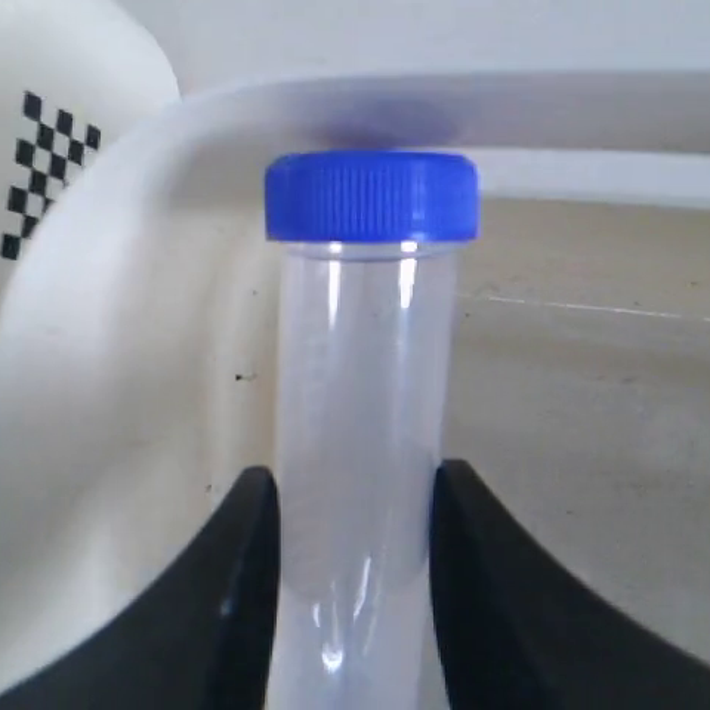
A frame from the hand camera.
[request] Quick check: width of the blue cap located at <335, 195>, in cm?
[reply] The real width of the blue cap located at <335, 195> is roughly 1.1 centimetres.
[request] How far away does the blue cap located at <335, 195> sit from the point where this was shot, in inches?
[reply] From where the picture was taken, the blue cap located at <335, 195> is about 3.7 inches away.
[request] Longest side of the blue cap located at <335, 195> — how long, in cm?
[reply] Taking its longest dimension, the blue cap located at <335, 195> measures about 3.0 centimetres.
